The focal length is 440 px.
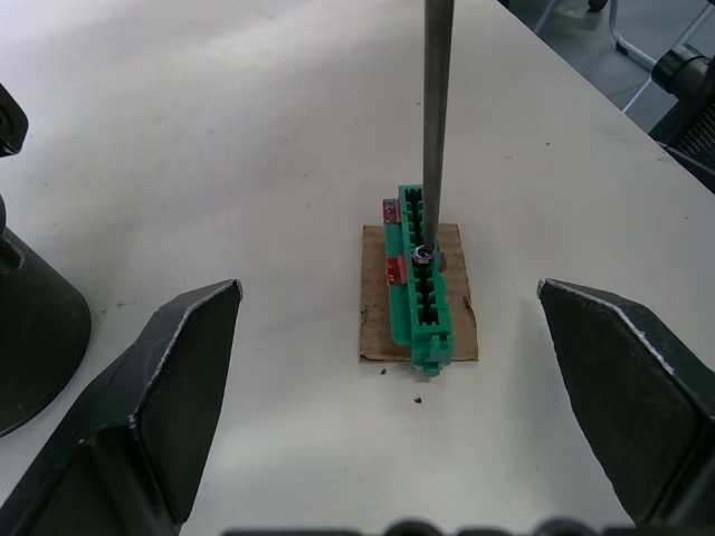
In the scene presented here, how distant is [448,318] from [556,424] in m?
0.031

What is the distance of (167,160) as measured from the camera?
148 millimetres

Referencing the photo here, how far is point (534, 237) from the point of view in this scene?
4.57 inches

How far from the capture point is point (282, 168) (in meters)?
0.140

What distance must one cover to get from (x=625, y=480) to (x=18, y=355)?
115 mm

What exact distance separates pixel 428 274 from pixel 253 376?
4.6 cm

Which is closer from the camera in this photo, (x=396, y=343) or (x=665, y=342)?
(x=665, y=342)

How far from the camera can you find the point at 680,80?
43.6 cm

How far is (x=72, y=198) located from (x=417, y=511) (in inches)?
5.40

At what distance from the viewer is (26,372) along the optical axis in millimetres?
92

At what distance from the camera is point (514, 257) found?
0.113m

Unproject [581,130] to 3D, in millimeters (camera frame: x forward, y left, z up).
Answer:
(140, -72, 44)

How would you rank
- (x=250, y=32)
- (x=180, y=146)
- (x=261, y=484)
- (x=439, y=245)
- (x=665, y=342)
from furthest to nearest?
(x=250, y=32) > (x=180, y=146) > (x=439, y=245) > (x=261, y=484) > (x=665, y=342)

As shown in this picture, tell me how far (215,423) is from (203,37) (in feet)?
0.596

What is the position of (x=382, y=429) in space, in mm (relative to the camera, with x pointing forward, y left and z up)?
(92, -5, -34)

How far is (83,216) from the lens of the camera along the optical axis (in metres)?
0.135

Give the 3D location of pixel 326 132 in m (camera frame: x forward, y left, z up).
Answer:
(0.148, 0.010, 0.045)

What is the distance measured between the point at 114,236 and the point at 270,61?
97 millimetres

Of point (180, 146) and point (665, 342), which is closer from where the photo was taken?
point (665, 342)

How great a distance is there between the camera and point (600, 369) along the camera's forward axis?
7.5cm

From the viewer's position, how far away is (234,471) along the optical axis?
0.289 feet

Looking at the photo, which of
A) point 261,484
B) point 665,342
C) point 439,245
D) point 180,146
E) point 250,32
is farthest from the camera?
point 250,32

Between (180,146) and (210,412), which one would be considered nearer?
(210,412)
